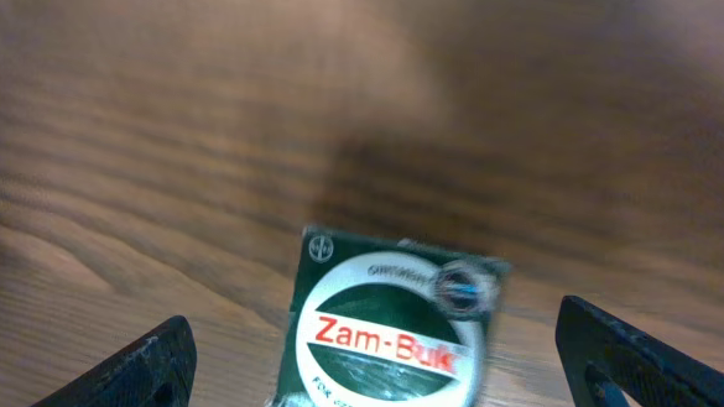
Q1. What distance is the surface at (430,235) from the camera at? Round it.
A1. approximately 15 cm

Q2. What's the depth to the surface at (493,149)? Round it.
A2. approximately 15 cm

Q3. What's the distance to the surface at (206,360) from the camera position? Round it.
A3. approximately 16 cm

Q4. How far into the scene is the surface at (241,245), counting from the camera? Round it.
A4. approximately 16 cm

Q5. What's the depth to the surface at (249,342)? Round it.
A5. approximately 15 cm

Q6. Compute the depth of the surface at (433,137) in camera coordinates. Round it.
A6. approximately 15 cm

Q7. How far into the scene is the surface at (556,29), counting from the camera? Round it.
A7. approximately 15 cm

